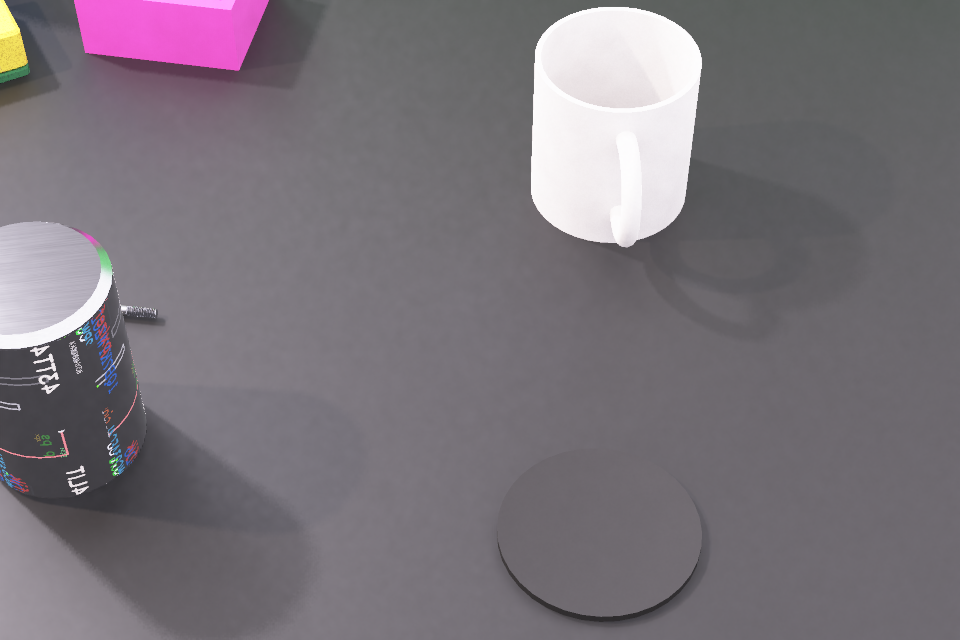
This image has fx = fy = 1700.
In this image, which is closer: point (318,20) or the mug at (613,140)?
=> The mug at (613,140).
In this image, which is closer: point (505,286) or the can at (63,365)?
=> The can at (63,365).
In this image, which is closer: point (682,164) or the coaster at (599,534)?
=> The coaster at (599,534).
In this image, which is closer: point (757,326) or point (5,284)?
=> Point (5,284).
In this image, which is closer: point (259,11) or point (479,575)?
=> Point (479,575).
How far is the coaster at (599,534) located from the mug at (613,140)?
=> 199 mm.
